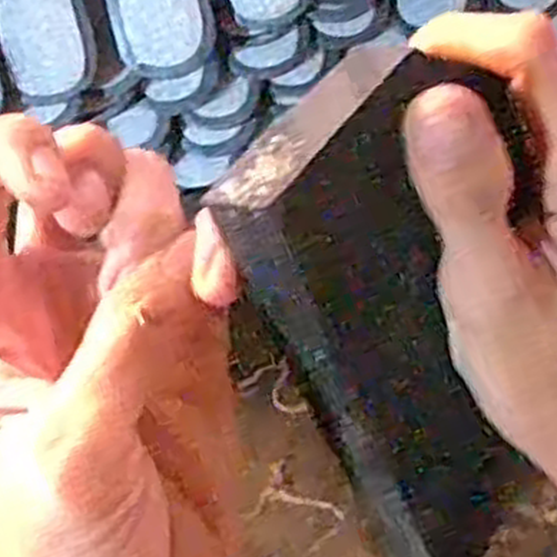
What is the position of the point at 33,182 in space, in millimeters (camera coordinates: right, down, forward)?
(-59, -23, 218)

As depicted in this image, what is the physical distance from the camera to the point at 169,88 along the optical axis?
60.8 cm

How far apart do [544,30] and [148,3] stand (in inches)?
13.66

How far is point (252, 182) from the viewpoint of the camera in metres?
0.208

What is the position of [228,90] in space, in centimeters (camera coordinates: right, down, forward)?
(-3.5, -13.0, 62.2)

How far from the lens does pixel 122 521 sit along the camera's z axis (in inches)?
8.05

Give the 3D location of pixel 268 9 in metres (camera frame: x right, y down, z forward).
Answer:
(-0.006, -0.171, 0.566)

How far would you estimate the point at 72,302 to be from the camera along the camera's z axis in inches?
9.52

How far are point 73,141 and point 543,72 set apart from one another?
0.132 metres

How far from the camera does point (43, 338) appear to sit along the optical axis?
0.769 ft

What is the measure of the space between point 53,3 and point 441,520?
39.8 cm

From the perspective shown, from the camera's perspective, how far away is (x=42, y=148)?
0.222 m

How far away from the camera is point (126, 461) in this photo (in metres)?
0.206

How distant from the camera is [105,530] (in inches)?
7.91

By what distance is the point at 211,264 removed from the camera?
8.84 inches
